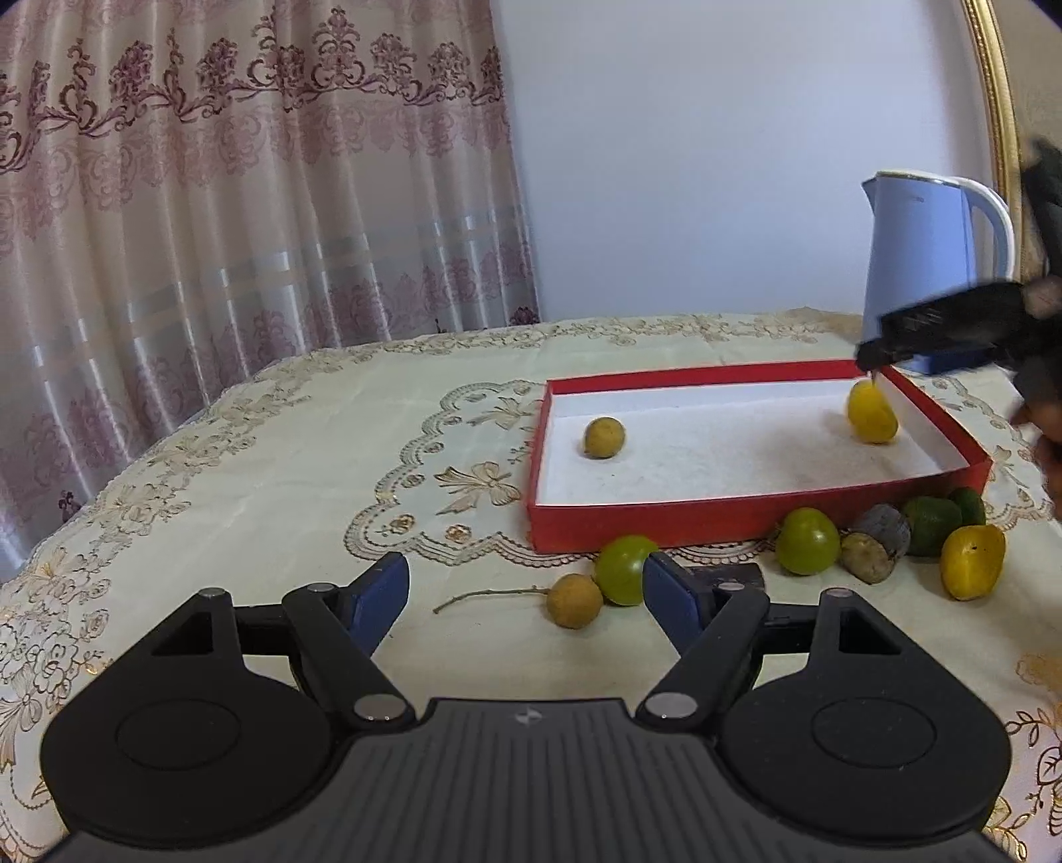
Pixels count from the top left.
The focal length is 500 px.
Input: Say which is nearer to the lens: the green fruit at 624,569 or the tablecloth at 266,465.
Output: Closer: the green fruit
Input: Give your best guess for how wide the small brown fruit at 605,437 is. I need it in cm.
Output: It measures about 3.1 cm.
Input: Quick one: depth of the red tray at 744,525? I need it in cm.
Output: The depth is 25.3 cm.
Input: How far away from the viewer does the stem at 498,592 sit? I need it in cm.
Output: Estimated at 25.6 cm.
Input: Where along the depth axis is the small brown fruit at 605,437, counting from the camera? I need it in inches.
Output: Roughly 13.8 in from the viewpoint.
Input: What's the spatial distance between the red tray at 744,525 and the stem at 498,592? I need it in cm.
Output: 13.9 cm
